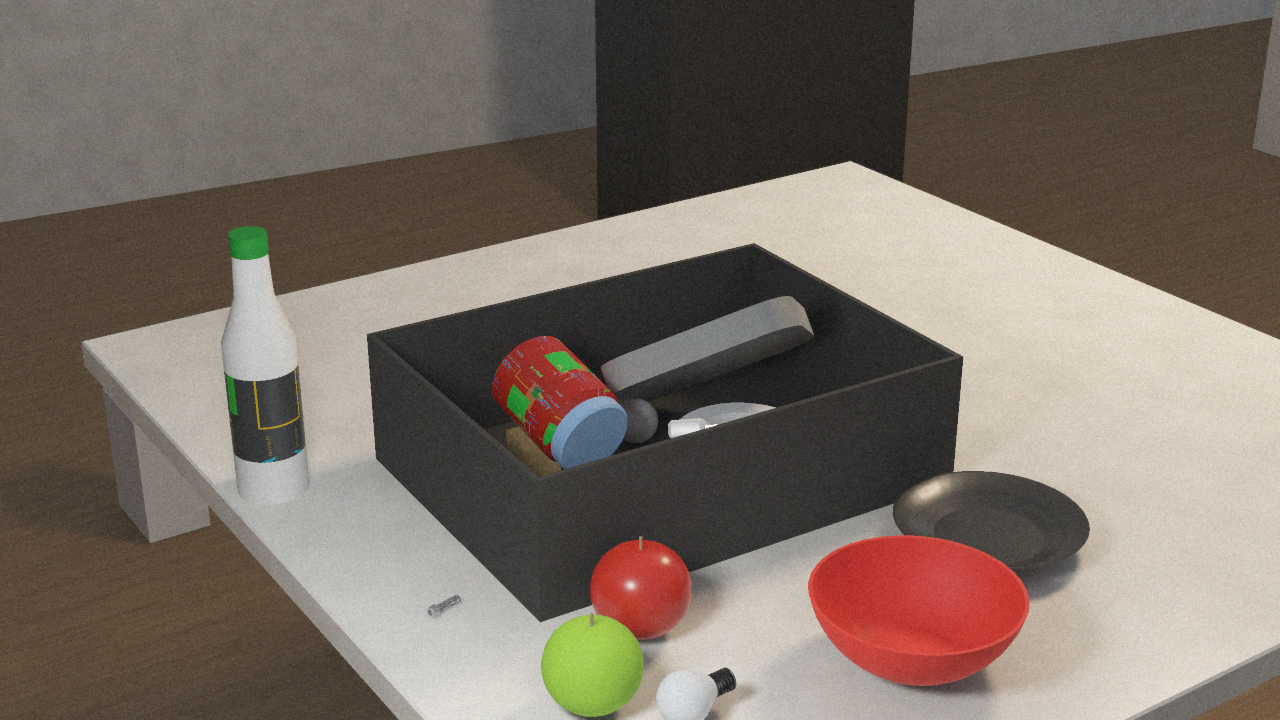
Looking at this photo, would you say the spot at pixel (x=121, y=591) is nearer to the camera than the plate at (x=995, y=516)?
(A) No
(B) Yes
A
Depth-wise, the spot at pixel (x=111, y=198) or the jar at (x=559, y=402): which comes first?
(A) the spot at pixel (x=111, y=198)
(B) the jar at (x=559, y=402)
B
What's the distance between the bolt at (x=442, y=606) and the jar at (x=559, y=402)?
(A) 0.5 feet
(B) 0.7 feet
B
